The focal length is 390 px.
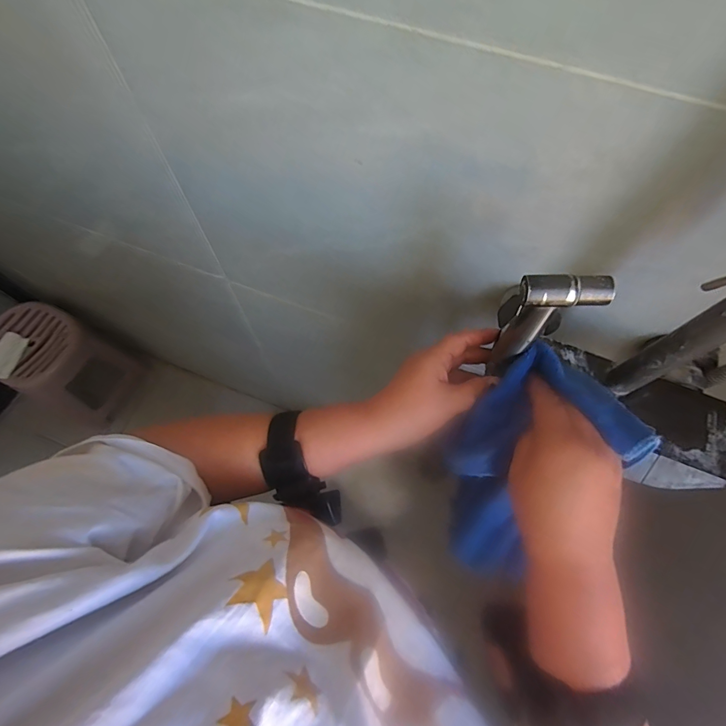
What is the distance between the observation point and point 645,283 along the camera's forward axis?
327 millimetres

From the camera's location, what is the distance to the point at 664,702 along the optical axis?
18.48 inches

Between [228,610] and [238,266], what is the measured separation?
1.550 ft

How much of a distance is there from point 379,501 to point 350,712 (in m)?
0.84

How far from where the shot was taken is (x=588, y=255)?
1.068 ft

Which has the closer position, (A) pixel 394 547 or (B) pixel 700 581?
(B) pixel 700 581

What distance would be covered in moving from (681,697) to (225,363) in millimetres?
1229

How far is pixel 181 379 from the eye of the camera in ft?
4.20

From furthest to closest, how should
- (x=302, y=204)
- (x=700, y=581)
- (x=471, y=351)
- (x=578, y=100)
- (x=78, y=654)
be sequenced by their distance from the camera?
(x=700, y=581), (x=302, y=204), (x=471, y=351), (x=578, y=100), (x=78, y=654)

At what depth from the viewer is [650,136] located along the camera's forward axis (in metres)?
0.23

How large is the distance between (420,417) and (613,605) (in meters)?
0.17

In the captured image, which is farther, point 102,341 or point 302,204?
point 102,341

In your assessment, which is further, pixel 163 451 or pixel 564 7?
pixel 163 451

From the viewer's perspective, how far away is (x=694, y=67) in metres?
0.20

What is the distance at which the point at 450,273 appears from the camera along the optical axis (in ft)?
1.35

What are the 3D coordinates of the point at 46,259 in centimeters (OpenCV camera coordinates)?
(-85.7, -28.0, 106.1)

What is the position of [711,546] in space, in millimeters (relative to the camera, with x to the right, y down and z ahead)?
(427, 224, 480)

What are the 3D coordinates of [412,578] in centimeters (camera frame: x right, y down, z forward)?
(11.9, 52.0, 94.4)

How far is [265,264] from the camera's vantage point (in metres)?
0.54

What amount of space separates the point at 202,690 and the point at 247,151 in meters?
0.42

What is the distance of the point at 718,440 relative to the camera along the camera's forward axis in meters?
0.33

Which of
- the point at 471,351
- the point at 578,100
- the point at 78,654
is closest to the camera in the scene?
the point at 78,654

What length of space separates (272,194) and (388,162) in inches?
6.37
